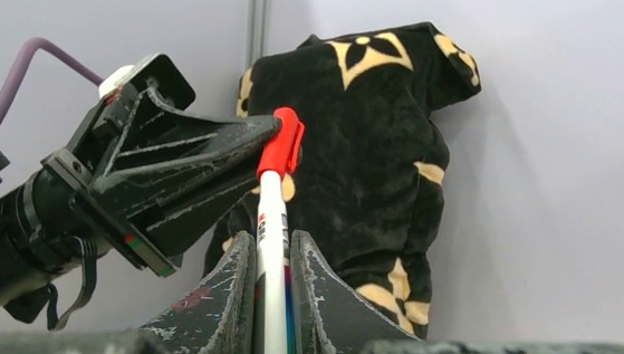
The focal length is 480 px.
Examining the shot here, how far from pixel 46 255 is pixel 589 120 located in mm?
675

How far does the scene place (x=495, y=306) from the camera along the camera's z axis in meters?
0.768

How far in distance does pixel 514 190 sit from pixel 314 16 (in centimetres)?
47.7

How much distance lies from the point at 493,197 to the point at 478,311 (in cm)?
18.7

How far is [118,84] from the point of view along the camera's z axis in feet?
1.002

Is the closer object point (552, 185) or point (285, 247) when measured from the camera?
point (285, 247)

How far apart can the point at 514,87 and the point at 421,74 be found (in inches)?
5.75

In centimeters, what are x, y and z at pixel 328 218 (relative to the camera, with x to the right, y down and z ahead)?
(2.1, 5.4, 63.6)

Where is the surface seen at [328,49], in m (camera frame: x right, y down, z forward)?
(0.024, -0.186, 0.707)

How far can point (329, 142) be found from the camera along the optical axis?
67.2 cm

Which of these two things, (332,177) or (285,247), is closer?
(285,247)

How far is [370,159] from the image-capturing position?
674 mm

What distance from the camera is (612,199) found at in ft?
2.169

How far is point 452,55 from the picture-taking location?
67.8cm

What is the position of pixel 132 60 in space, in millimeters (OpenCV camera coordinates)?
(-278, -179, 731)

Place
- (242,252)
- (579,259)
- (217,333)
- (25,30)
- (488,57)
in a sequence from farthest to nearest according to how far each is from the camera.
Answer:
(488,57)
(579,259)
(25,30)
(242,252)
(217,333)

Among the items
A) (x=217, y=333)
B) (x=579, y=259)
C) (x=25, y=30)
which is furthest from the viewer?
(x=579, y=259)

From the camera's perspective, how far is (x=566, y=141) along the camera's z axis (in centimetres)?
68.6

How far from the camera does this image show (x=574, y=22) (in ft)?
2.181

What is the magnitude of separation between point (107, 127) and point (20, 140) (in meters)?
0.477

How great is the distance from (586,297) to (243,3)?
73.5 cm

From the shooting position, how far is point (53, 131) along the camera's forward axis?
2.157ft
